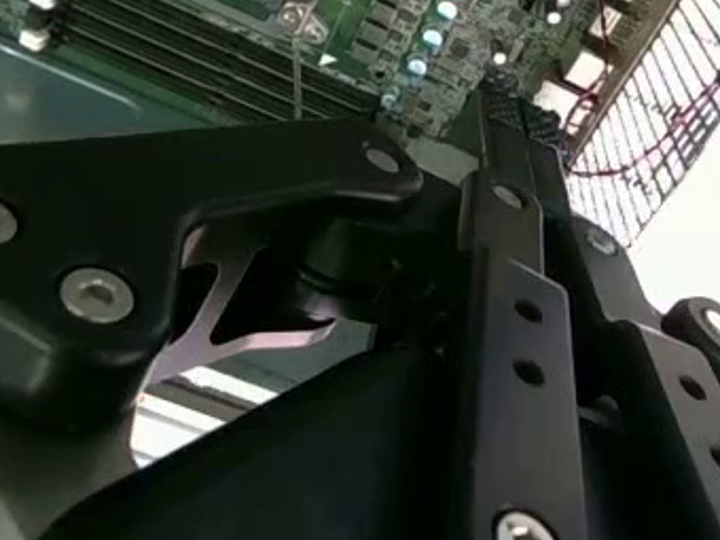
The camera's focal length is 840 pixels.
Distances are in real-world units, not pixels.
distance the spot at <66, 344> to the spot at <66, 151>: 2.7 centimeters
viewer distance to the spot at <481, 460>: 7.0 centimeters
the spot at <655, 384> range from camera: 8.9 centimeters
the spot at <66, 151> z distance from camera: 8.9 centimeters
the spot at <56, 109> or the spot at <602, 373> farther away: the spot at <56, 109>
camera range to the spot at <66, 344>: 7.0 centimeters
the spot at <445, 70> distance from lens: 35.8 centimeters
